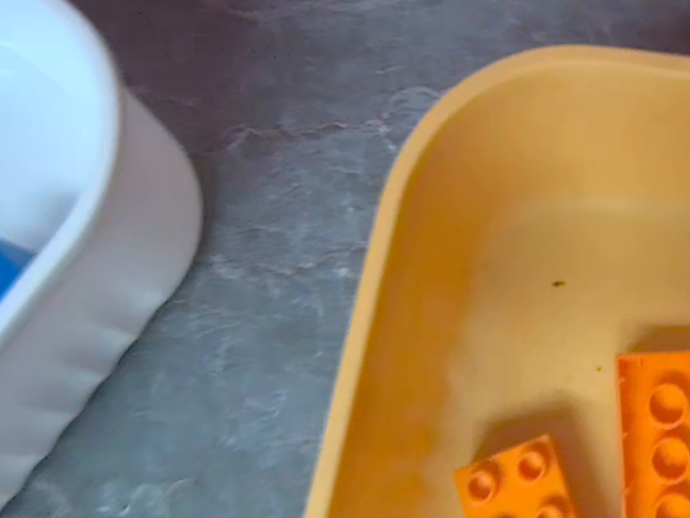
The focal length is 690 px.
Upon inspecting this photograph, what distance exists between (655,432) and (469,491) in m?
0.060

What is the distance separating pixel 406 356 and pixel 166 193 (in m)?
0.100

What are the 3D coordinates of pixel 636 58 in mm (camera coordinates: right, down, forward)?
(76, -50, 177)

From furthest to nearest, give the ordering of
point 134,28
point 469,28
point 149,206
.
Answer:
point 134,28, point 469,28, point 149,206

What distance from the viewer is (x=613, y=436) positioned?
0.207m

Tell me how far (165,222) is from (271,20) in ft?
0.307

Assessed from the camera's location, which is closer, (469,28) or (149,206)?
(149,206)

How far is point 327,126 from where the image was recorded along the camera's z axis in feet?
0.927

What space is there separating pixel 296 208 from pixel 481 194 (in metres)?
0.081

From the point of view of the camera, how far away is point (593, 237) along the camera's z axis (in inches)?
8.96

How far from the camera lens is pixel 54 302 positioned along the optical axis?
231 mm

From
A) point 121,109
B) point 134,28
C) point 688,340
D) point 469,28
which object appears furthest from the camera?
point 134,28

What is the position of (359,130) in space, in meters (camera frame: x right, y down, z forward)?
(0.008, -0.043, 0.278)

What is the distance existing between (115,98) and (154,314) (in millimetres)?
82

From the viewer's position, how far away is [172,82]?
0.311m

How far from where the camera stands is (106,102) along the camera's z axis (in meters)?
0.228

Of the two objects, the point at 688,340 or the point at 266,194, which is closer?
the point at 688,340

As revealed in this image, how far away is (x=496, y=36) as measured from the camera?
0.883 feet

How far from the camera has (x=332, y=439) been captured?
0.576ft

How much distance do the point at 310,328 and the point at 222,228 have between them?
0.164 feet

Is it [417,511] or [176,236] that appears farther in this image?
[176,236]

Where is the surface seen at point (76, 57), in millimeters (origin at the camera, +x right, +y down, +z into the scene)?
(-70, -51, 244)

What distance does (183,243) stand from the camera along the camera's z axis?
0.884ft
